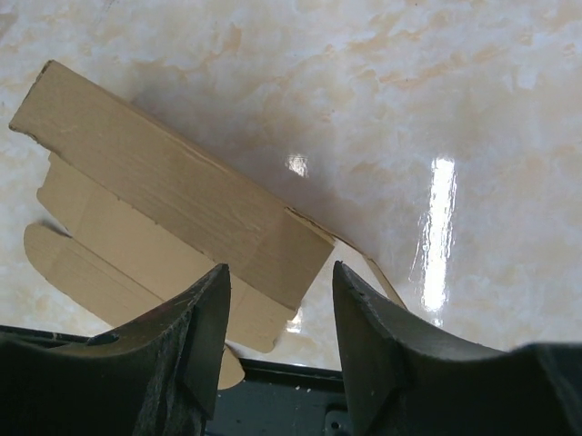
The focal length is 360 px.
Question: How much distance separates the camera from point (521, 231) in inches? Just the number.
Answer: 10.5

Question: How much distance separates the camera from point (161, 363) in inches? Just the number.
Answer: 2.5

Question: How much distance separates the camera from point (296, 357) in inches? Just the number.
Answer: 12.5

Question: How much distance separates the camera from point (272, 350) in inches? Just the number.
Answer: 12.6

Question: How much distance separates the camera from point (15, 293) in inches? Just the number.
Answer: 14.5

